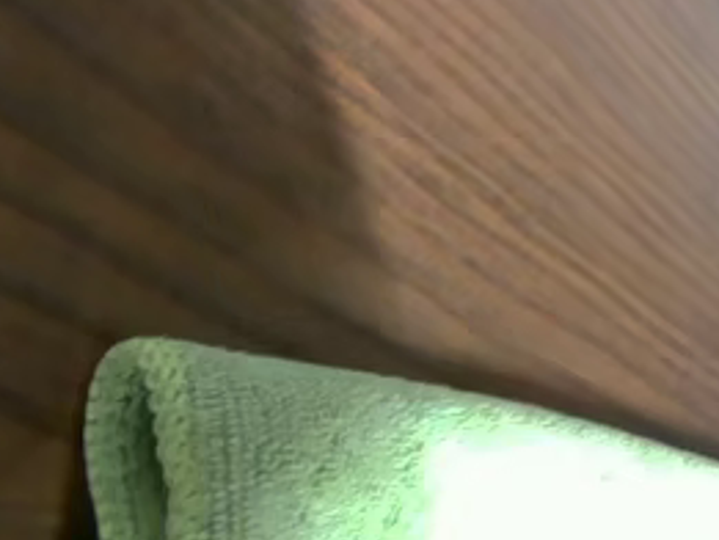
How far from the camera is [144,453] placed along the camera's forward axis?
0.401 feet

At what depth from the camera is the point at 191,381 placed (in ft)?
0.396

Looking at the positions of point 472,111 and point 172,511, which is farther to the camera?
point 472,111

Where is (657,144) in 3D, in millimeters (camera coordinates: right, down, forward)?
(82, -34, 244)

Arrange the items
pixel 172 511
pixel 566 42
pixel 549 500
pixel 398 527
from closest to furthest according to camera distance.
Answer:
1. pixel 172 511
2. pixel 398 527
3. pixel 549 500
4. pixel 566 42

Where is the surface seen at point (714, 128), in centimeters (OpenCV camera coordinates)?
(10.9, -4.4, 27.2)

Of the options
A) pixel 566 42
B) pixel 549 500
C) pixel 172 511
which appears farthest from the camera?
pixel 566 42

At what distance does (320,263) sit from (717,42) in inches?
7.13

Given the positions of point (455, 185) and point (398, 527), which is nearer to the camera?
point (398, 527)

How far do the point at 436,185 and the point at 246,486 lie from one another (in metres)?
0.076

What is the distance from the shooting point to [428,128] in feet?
0.568

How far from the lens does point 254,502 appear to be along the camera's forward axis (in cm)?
12.3

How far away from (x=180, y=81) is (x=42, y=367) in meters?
0.046

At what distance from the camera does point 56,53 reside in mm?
118

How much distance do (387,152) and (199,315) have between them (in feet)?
0.165

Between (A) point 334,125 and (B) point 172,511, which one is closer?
(B) point 172,511

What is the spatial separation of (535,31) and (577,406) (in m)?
0.089

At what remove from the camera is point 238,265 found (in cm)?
14.0

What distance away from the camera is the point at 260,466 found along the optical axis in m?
0.125

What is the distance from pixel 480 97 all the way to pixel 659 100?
8.4cm

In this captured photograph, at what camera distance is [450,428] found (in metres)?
0.155

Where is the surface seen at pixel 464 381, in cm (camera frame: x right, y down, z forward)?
(2.2, 2.3, 18.3)

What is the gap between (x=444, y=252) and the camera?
178mm
